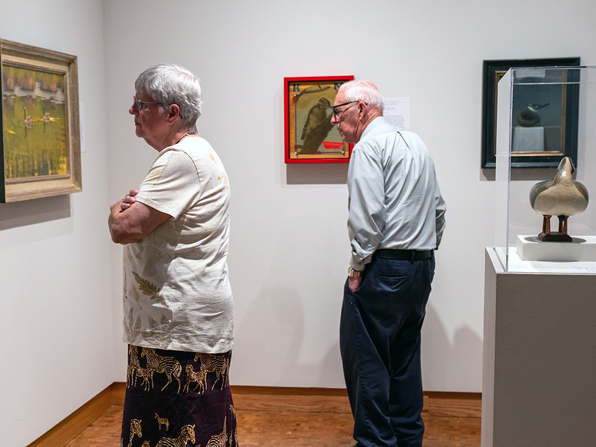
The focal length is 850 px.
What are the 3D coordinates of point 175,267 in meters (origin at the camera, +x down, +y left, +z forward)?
(0.15, 0.41, 2.79)

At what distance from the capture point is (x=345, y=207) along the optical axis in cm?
492

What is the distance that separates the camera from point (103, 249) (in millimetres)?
4946

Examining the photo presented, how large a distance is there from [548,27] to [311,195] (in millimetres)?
1545

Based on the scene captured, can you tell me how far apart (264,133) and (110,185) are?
982 millimetres

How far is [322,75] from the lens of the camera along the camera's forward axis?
4870 millimetres

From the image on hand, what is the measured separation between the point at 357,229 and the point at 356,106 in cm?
61

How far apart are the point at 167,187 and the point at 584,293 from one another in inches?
50.8

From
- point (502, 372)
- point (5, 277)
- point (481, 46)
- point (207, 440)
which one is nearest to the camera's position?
point (502, 372)

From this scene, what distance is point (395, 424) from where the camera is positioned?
165 inches

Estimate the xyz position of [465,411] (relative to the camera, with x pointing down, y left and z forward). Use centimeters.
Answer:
(107, -95, 488)

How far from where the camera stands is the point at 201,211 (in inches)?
111

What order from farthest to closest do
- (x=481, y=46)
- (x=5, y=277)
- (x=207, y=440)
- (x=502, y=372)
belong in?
(x=481, y=46) → (x=5, y=277) → (x=207, y=440) → (x=502, y=372)

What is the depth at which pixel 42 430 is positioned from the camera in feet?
13.1

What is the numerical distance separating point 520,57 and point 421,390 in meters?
1.89

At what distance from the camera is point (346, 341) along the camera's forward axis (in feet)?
13.3

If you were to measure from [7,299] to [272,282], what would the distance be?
176 cm

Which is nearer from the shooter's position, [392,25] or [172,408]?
[172,408]

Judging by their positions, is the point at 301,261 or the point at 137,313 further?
the point at 301,261

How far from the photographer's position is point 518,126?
7.89 ft

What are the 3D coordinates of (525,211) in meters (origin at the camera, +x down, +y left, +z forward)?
(-0.03, -0.65, 2.50)

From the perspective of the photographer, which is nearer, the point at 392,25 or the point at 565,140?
the point at 565,140

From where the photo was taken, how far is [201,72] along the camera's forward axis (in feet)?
16.2
